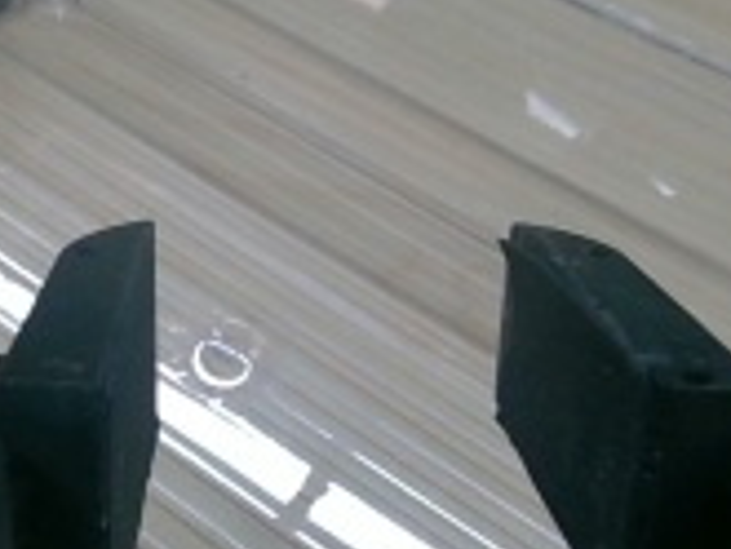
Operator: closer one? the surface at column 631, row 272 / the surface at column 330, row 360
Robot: surface at column 631, row 272
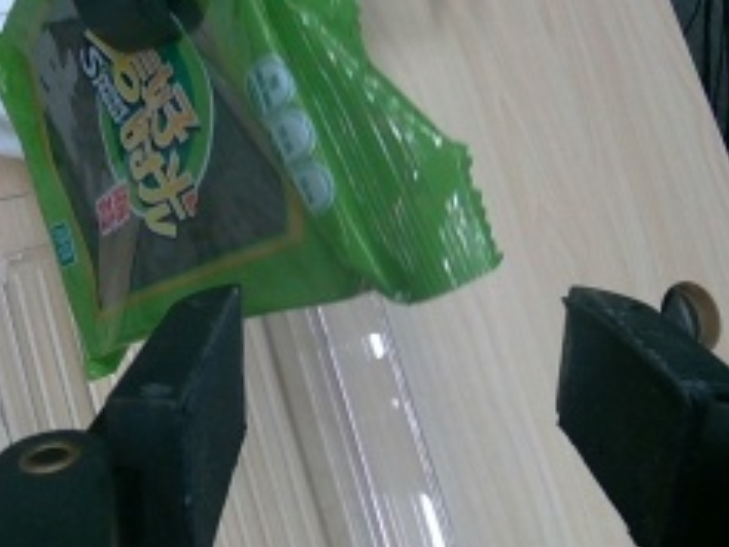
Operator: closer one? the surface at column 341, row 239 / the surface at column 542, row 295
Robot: surface at column 341, row 239
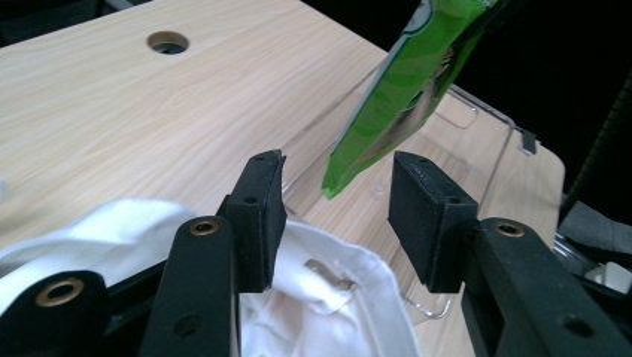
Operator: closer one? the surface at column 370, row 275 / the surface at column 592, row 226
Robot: surface at column 370, row 275
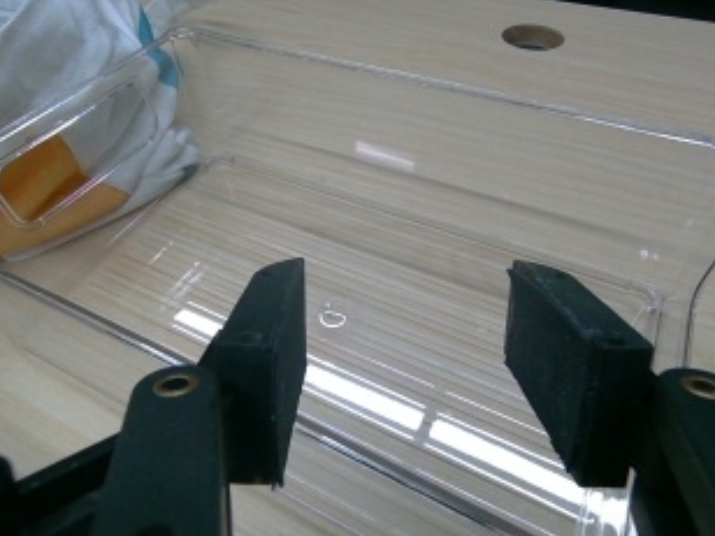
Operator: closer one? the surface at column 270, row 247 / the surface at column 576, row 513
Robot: surface at column 576, row 513
